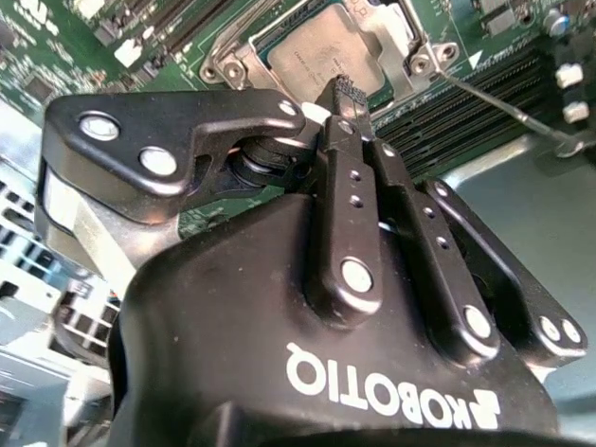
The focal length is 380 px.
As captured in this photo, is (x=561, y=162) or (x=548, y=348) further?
(x=561, y=162)

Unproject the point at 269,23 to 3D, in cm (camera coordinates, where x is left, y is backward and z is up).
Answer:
(1.2, -15.9, 8.5)

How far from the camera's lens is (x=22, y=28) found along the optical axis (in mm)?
164

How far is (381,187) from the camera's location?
99 mm

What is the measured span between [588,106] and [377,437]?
0.674ft

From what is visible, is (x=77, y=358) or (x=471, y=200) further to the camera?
(x=77, y=358)

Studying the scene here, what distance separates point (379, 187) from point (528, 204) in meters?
0.118

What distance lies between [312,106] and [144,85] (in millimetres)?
103

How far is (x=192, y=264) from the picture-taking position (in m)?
0.058

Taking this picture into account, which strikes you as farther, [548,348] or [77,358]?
[77,358]

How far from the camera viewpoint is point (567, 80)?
156mm

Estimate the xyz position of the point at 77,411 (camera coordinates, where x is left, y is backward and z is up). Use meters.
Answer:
(0.139, -0.234, -0.118)

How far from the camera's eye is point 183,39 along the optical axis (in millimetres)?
163

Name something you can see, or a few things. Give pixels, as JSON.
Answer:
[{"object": "thin wire lever", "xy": [498, 103]}]

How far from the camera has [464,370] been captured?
66mm

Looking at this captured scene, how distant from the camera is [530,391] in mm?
70

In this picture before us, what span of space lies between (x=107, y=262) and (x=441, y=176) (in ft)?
0.622

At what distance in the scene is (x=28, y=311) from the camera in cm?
17.3
